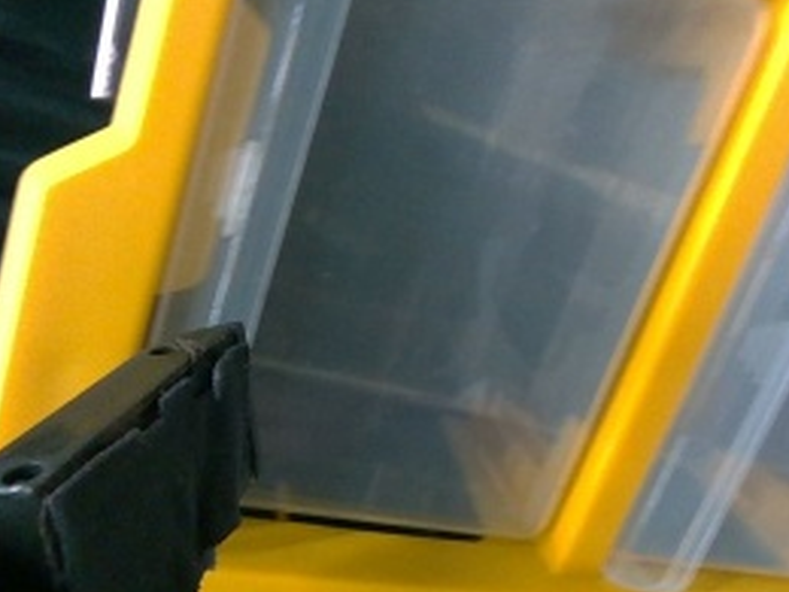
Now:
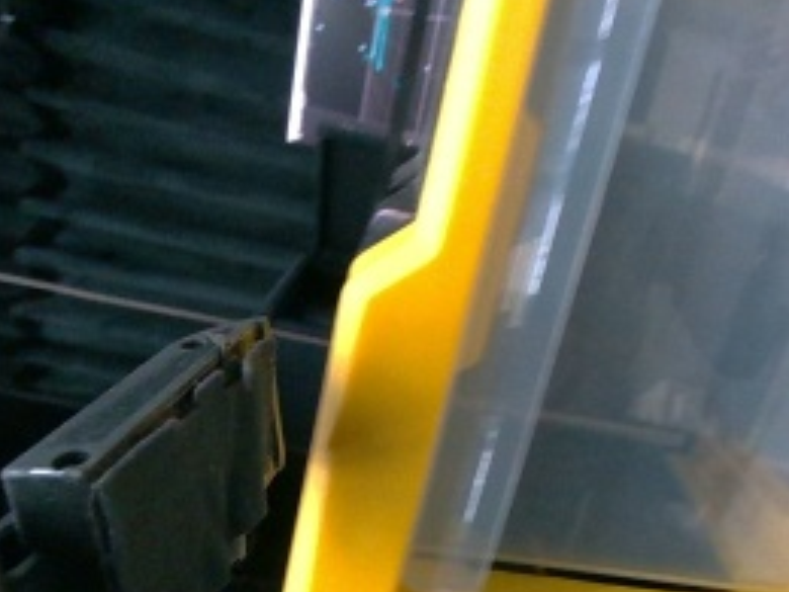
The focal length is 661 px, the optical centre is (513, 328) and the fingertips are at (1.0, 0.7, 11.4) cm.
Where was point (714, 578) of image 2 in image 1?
[463, 524]
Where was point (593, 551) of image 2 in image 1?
[341, 497]
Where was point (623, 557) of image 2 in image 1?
[372, 503]
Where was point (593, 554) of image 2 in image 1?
[341, 500]
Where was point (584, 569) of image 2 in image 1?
[329, 514]
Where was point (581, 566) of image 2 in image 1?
[326, 511]
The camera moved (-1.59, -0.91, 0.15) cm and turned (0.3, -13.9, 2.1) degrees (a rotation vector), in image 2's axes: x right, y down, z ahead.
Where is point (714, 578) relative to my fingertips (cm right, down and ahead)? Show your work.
Match in image 1: (463, 524)
Lens distortion: small
Without the rotation = (463, 524) rotated by (-0.3, 13.9, -2.1) degrees = (632, 529)
Disparity in x = 632 - 714 = -82 px
Pixels from centre = 632 - 513 = 119 px
Depth = (focal length · move right - pixels from centre · move ahead) / disparity = (661 · (-1.59) - 119 · 0.15) / (-82) = (-1050.99 - 17.85) / (-82) = -1068.84 / (-82) = 13.0 cm
Right of the camera = (x - centre x) · depth / focal length = (714 - 513) · 13.0 / 661 = 4.0 cm
Down from the camera = (y - centre y) · depth / focal length = (578 - 328) · 13.0 / 661 = 4.9 cm
From the fingertips = (right, down, depth) - fingertips = (4.0, 4.9, 13.0) - (1.0, 0.7, 11.4) = (3.0, 4.2, 1.6) cm
Between the fingers? no
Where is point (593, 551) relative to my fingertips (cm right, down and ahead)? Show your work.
Match in image 1: (341, 497)
Lens distortion: small
Without the rotation = (341, 497) rotated by (-0.3, 13.9, -2.1) degrees = (511, 498)
Disparity in x = 511 - 593 = -82 px
Pixels from centre = 511 - 513 = -2 px
Depth = (focal length · move right - pixels from centre · move ahead) / disparity = (661 · (-1.59) - (-2) · 0.15) / (-82) = (-1050.99 - (-0.3)) / (-82) = -1050.69 / (-82) = 12.8 cm
Right of the camera = (x - centre x) · depth / focal length = (593 - 513) · 12.8 / 661 = 1.5 cm
Down from the camera = (y - centre y) · depth / focal length = (551 - 328) · 12.8 / 661 = 4.3 cm
From the fingertips = (right, down, depth) - fingertips = (1.5, 4.3, 12.8) - (1.0, 0.7, 11.4) = (0.5, 3.6, 1.4) cm
Between the fingers? no
